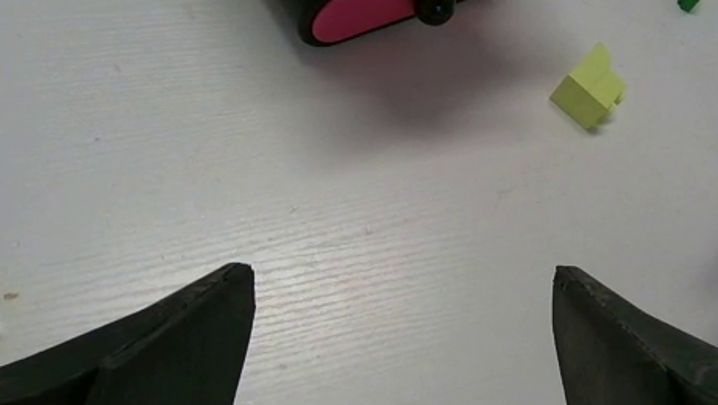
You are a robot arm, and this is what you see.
**Sliding the camera sideways to get the pale yellow lego at (592, 89) out of the shot quickest, which way should it move, right or left?**
Left.

**Is nudging the pale yellow lego at (592, 89) to the left in the camera frame the way to close the gap between it and the gripper?**
Yes.

